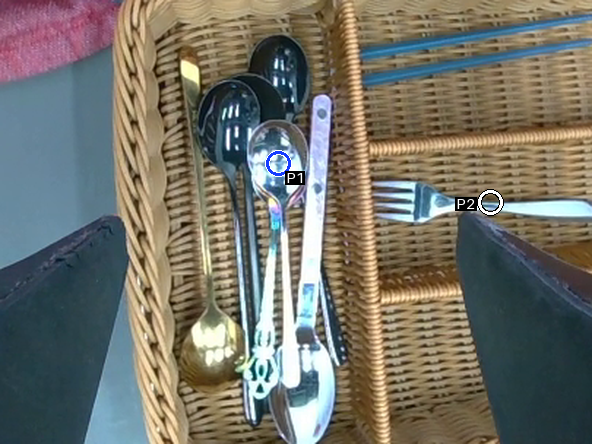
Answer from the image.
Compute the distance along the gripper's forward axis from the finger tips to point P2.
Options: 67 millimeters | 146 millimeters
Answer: 146 millimeters
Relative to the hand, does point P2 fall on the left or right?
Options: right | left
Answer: right
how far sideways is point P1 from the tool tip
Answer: left: 6 millimeters
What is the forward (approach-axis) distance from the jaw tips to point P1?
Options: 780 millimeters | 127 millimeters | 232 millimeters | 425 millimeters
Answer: 127 millimeters
